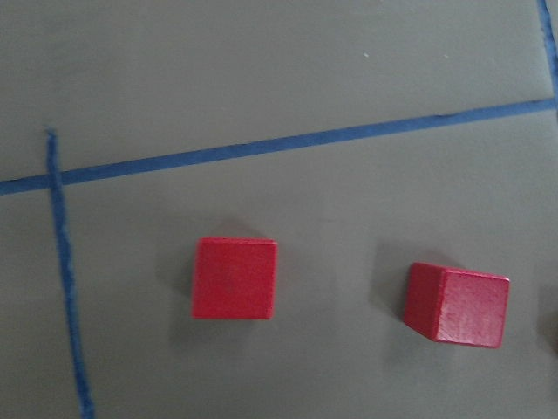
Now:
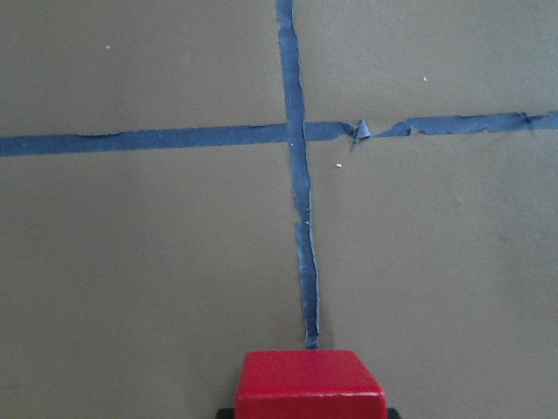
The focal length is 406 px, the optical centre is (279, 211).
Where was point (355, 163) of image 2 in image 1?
out of view
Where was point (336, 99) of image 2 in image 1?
out of view
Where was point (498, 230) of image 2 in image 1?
out of view
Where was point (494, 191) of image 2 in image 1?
out of view
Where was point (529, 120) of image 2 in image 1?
out of view
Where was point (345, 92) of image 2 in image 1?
out of view
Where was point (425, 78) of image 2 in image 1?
out of view
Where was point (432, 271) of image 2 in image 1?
out of view
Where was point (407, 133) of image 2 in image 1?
out of view
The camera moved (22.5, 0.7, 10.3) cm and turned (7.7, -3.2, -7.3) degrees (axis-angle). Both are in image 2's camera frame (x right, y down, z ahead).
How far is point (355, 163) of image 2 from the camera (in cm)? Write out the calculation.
Same point in image 1: out of view, so can't triangulate
Depth by eye ≈ 21.0 cm
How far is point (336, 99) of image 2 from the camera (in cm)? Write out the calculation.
Same point in image 1: out of view, so can't triangulate
Depth by eye ≈ 21.4 cm
